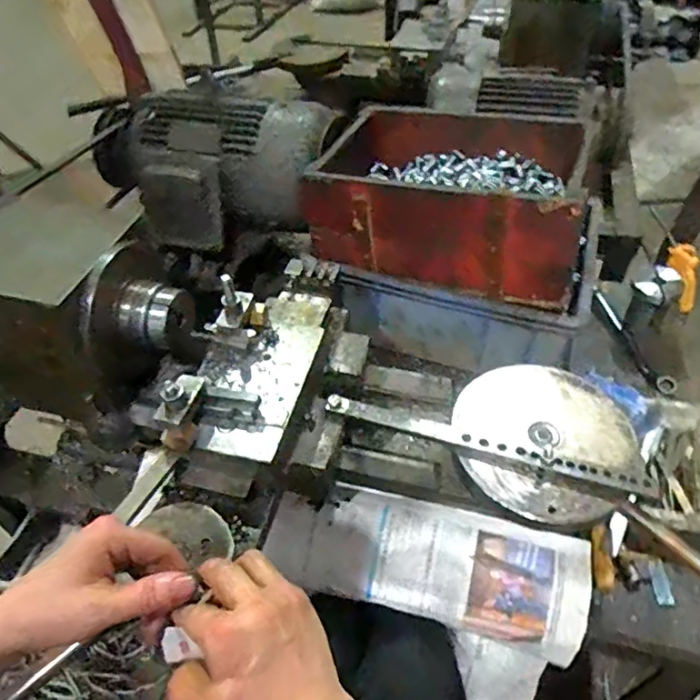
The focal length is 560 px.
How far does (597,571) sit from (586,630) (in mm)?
63

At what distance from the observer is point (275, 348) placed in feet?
2.002

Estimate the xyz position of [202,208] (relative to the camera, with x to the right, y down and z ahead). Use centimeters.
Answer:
(-21.2, -20.3, 80.8)

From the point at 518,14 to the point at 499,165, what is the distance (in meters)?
0.622

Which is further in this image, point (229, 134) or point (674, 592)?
point (229, 134)

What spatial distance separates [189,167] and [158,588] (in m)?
0.620

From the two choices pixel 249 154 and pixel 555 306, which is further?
pixel 249 154

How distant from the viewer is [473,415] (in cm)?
61.3

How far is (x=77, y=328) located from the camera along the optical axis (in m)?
0.586

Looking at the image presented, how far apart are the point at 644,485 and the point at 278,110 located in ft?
2.229

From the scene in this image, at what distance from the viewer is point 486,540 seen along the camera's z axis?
61.9 cm

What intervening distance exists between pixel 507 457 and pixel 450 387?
125mm

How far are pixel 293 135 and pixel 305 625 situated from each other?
0.688m

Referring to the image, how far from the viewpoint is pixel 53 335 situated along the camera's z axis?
601 millimetres

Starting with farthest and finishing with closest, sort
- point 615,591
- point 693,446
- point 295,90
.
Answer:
1. point 295,90
2. point 693,446
3. point 615,591

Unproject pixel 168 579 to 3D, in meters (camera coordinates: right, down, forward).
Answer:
(-0.110, 0.140, 0.342)

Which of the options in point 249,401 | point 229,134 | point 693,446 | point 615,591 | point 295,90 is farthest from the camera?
point 295,90

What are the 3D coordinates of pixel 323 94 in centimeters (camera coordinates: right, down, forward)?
(-6.9, -65.5, 144.0)

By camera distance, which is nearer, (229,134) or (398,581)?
(398,581)

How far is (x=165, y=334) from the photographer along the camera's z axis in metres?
0.625

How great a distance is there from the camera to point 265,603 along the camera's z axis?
29.9 cm

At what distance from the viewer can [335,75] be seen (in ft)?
4.667

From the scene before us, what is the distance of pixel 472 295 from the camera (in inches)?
29.55
